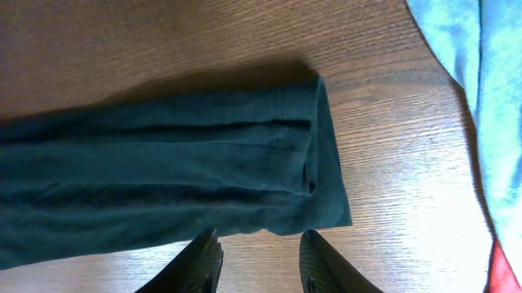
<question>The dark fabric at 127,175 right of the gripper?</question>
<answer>nope</answer>
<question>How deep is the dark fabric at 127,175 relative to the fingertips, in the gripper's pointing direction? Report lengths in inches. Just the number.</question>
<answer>4.3</answer>
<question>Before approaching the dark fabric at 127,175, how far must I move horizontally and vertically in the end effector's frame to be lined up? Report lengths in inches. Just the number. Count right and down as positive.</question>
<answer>-4.2, 1.5</answer>
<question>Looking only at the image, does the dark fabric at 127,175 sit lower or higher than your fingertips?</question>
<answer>higher</answer>
